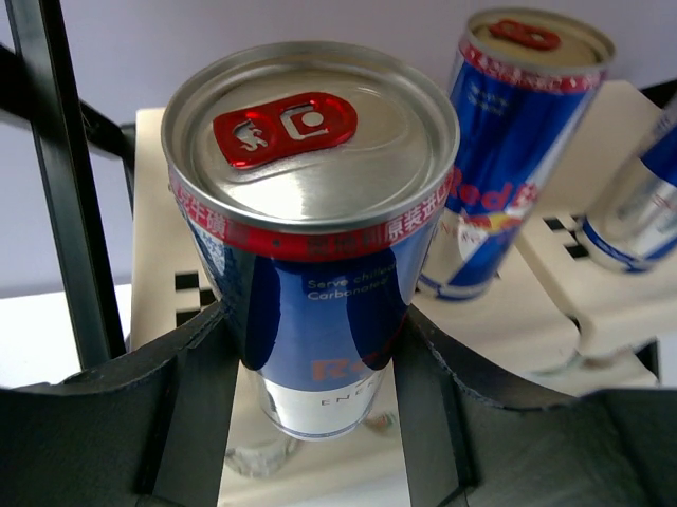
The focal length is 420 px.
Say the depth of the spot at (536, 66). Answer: 0.133 m or so.
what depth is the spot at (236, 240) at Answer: About 0.064 m.
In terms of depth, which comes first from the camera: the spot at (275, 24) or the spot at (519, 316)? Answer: The spot at (519, 316), by the look of it.
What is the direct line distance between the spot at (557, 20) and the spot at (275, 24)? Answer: About 0.227 m apart.
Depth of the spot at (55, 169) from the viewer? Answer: The spot at (55, 169) sits about 0.161 m away.
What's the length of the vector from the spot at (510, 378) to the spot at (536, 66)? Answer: Close to 0.106 m.
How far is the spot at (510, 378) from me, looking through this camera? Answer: Around 0.079 m.
